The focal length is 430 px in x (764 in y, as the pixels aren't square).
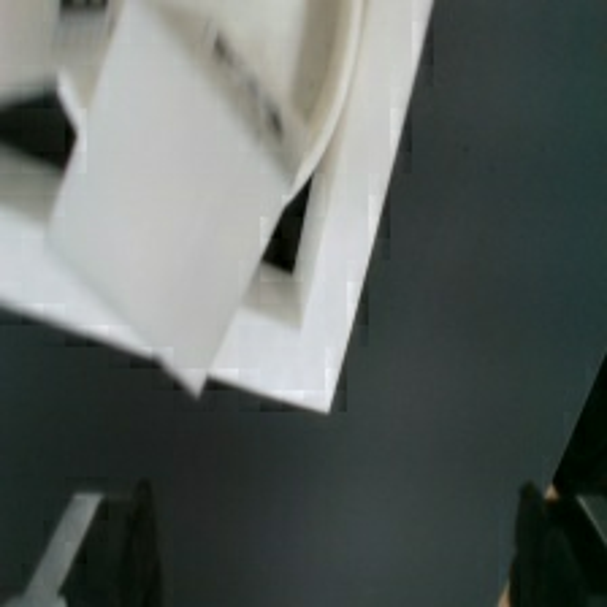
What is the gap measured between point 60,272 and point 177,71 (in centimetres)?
9.9

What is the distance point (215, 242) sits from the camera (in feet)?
0.289

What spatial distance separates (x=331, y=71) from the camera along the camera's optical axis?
15.7 cm

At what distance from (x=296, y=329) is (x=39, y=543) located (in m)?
0.151

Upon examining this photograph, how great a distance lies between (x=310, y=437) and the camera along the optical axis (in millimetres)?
223

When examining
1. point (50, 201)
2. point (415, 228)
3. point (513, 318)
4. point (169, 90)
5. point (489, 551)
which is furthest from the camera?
point (489, 551)

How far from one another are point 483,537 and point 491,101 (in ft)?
0.499

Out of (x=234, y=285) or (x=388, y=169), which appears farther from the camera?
(x=388, y=169)

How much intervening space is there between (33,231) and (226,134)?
10.2cm

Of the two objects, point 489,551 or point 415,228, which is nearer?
point 415,228

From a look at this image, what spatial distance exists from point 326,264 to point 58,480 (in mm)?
146

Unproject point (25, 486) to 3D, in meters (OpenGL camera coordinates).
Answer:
(-0.136, -0.051, -0.206)

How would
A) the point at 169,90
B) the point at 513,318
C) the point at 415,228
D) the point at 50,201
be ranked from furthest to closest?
the point at 513,318
the point at 415,228
the point at 50,201
the point at 169,90

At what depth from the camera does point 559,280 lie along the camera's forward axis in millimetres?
220

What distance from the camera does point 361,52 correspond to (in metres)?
0.147

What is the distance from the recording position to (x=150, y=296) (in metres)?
0.089

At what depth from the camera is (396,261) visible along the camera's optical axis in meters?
0.204

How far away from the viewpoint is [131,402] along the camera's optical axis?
20.2 centimetres

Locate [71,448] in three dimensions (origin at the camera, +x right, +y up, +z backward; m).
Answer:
(-0.112, -0.040, -0.204)

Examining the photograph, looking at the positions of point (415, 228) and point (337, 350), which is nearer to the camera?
point (337, 350)

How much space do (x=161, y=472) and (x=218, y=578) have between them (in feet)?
0.168

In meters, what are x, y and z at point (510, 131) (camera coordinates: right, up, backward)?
(0.092, 0.043, -0.195)

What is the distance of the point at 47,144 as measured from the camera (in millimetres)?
168
